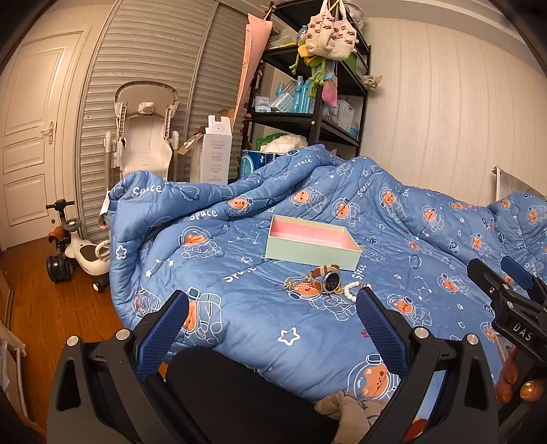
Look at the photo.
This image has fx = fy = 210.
Judging by depth only, is the surface at (223, 257) nearer to the viewer than the surface at (331, 113)? True or false?
True
Say the depth of the surface at (367, 255). Answer in cm. Digits only.
51.2
Report the depth difference of the surface at (403, 142) with respect to the surface at (431, 289). Answer in cm. Digits only.
89.8
Report the depth value at the surface at (130, 238). Answer in cm. Digits only.
35.5
Is the surface at (389, 345) more than 10 centimeters from where the picture was taken? True or false?
False
From the surface at (389, 345), how far is the surface at (331, 113)? Answer in cm. Digits only.
135.4
